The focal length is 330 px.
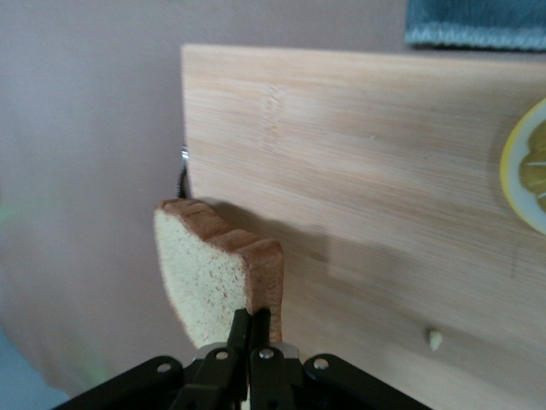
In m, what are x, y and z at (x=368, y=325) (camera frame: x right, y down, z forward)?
(0.053, 0.067, 0.184)

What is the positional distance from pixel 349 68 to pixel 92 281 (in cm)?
41.7

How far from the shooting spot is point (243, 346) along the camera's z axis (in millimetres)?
127

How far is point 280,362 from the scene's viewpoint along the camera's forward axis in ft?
0.365

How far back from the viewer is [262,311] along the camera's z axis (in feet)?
0.506

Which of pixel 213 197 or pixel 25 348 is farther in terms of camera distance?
pixel 25 348

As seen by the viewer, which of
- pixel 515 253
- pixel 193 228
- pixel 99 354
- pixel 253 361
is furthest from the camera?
pixel 99 354

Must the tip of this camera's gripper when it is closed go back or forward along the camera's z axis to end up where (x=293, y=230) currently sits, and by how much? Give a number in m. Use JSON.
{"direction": "forward", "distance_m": 0.030}

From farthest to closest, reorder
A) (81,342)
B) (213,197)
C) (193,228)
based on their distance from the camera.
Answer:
(81,342) > (213,197) > (193,228)

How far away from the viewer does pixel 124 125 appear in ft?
0.905

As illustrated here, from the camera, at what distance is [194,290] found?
7.74 inches

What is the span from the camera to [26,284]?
0.626m

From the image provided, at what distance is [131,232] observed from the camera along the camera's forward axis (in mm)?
325

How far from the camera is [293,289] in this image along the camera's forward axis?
0.683 feet

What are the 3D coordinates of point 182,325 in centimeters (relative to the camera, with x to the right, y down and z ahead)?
(-9.1, 11.8, 32.4)

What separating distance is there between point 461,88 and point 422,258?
7.6cm

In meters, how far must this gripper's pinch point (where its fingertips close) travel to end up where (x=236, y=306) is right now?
0.014

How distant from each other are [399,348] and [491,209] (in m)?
0.090

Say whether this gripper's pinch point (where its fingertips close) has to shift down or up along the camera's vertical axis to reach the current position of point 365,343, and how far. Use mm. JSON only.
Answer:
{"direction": "down", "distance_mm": 20}

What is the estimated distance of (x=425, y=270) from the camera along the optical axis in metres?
0.156

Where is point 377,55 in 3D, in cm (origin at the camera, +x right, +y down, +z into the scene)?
(4.4, -6.4, 13.9)

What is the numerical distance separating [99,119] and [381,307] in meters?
0.279

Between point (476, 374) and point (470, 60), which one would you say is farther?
point (476, 374)

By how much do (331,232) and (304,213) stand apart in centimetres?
1.8

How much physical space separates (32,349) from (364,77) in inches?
38.94

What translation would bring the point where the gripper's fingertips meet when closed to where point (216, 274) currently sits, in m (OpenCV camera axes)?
(-0.020, -0.024, 0.007)
